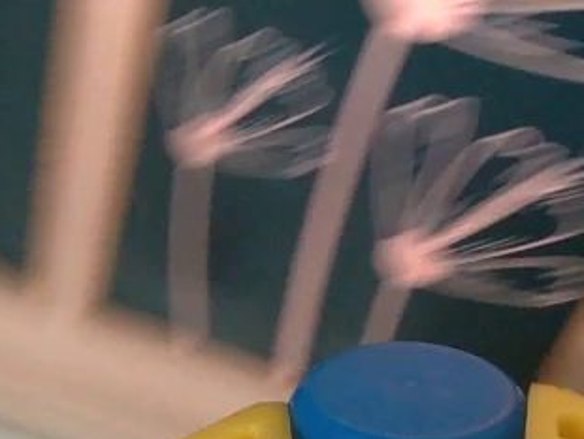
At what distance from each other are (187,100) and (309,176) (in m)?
0.085

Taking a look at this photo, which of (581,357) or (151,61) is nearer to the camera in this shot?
(151,61)

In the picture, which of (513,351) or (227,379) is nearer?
(513,351)

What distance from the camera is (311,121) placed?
17.06 inches

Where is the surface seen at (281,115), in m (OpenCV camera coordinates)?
(-0.005, -0.061, 0.436)

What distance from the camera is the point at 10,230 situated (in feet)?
1.743

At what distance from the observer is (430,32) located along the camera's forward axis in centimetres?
38.8

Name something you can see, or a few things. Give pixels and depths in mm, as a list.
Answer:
- blue cap (405,436): 75 mm

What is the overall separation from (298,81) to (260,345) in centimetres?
20.4

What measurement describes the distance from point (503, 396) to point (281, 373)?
47.5 cm

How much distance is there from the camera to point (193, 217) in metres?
0.490

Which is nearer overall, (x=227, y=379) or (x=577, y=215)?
(x=577, y=215)

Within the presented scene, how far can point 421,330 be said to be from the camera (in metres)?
0.499

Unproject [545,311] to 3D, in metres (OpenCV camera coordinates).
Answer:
(0.163, 0.060, 0.469)

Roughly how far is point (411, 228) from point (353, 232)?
0.037m

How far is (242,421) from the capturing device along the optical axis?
3.40 inches

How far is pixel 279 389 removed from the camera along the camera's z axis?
21.91 inches

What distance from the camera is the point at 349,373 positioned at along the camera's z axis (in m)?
0.090
